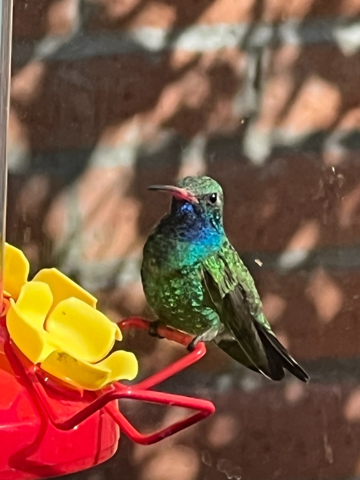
Estimate how far from the lens the hummingbird at column 209, row 281 is. No need to be exact.
40 cm.

Camera-to-point column 85, row 87 range? No need to be exact.
47 cm.

Can you tell if the yellow plastic flower at column 63, row 327 is closer to the camera than point column 252, row 85?
Yes.

Which has the lower depth value, the red wire perch at column 90, row 402 or point column 121, row 215?
The red wire perch at column 90, row 402.

